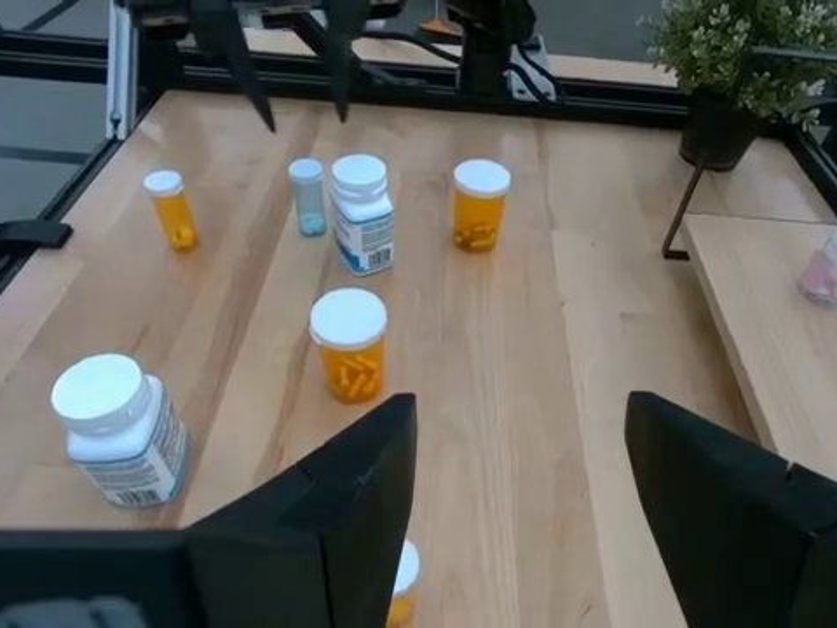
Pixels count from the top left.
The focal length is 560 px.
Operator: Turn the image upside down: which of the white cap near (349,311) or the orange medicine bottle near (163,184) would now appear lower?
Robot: The orange medicine bottle
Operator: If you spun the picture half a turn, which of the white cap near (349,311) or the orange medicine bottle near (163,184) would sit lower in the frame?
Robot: The orange medicine bottle
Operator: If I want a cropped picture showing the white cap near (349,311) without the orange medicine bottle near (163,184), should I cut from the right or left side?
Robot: Left
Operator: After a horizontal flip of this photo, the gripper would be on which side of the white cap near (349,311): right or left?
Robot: Left
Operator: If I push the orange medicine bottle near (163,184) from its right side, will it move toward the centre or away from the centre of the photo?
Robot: Away from the centre
